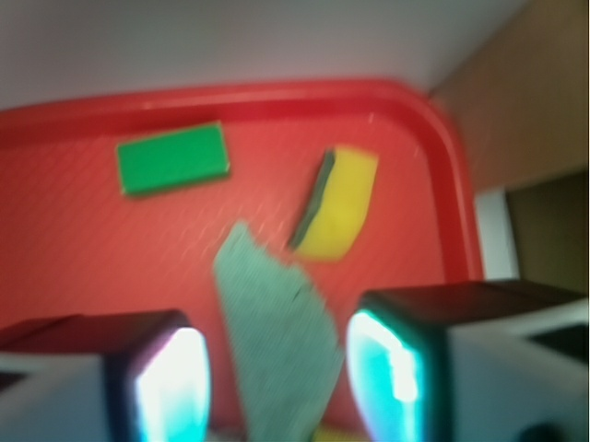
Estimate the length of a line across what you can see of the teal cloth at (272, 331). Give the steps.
Real size ≈ 5.7 cm
Edges: (231, 340), (332, 319)
Apparent size = sqrt((332 - 231)^2 + (340 - 319)^2) = 103 px
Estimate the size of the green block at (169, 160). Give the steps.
Real size ≈ 5.8 cm
Edges: (120, 171), (225, 148)
Apparent size = sqrt((225 - 120)^2 + (171 - 148)^2) = 107 px
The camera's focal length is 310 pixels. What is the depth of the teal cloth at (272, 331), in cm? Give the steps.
Distance from the camera = focal length * real size / apparent size = 310 * 5.7 / 103 = 17.2 cm
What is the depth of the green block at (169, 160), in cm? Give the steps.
Distance from the camera = focal length * real size / apparent size = 310 * 5.8 / 107 = 16.8 cm
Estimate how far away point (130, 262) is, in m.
0.169
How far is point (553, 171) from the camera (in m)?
0.128
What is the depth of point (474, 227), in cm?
17.3
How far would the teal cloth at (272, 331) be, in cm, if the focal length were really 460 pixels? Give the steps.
Distance from the camera = focal length * real size / apparent size = 460 * 5.7 / 103 = 25.5 cm
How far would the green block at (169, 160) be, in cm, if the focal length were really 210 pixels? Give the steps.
Distance from the camera = focal length * real size / apparent size = 210 * 5.8 / 107 = 11.4 cm
